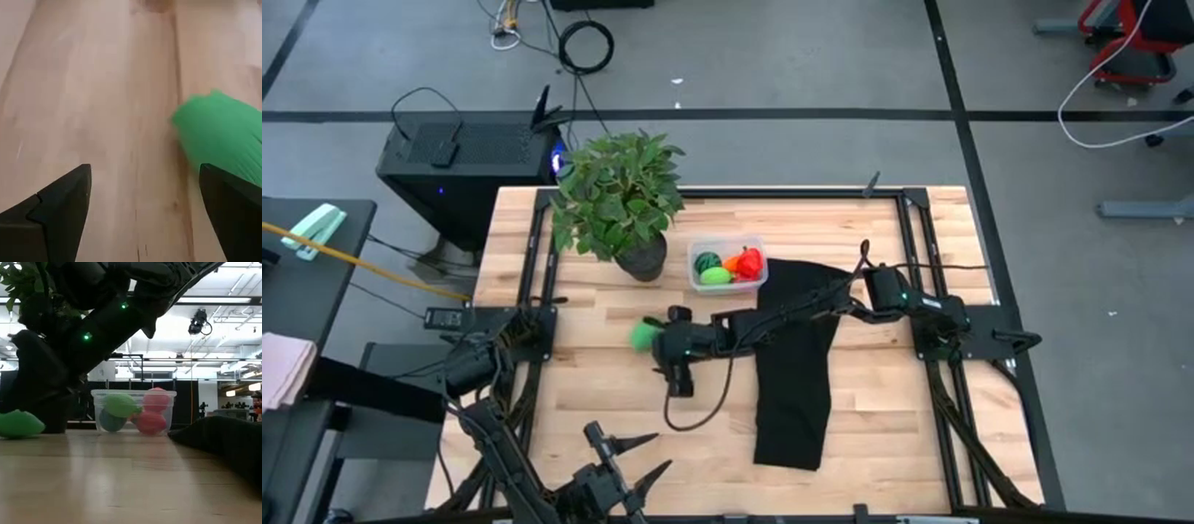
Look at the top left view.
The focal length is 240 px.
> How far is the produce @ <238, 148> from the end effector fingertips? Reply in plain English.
Right now, the produce @ <238, 148> is 5.4cm from the gripper tips.
